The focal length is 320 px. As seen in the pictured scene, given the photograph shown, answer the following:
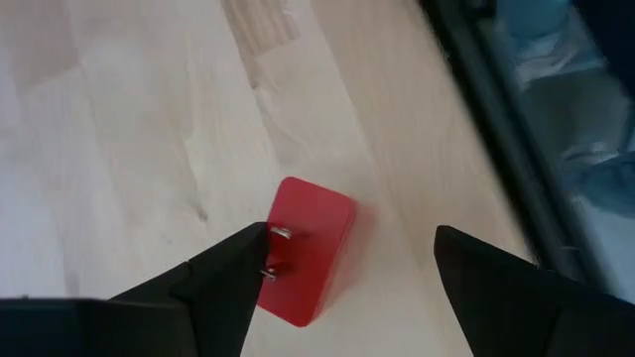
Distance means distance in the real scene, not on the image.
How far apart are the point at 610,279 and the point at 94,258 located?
263mm

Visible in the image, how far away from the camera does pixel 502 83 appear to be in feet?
0.516

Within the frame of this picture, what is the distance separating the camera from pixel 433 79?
0.163 meters

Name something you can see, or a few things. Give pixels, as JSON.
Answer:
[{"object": "red block", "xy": [305, 251]}]

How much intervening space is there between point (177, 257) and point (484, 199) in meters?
0.162

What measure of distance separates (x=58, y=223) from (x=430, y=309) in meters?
0.213

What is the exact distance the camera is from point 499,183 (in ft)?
0.509

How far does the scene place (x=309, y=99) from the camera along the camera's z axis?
171 millimetres

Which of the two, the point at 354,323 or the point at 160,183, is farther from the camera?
the point at 160,183

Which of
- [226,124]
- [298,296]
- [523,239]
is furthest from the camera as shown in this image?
[226,124]

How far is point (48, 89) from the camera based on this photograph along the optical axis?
0.637 ft

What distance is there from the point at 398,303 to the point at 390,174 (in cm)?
6.4

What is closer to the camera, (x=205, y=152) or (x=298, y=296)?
(x=298, y=296)

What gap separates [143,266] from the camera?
17.7 centimetres

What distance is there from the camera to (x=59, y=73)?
194 mm

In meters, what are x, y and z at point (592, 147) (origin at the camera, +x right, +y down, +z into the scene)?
(0.129, -0.016, 0.151)

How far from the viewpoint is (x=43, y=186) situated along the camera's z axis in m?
0.190

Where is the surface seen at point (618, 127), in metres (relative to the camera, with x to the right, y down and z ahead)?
(0.140, -0.026, 0.149)
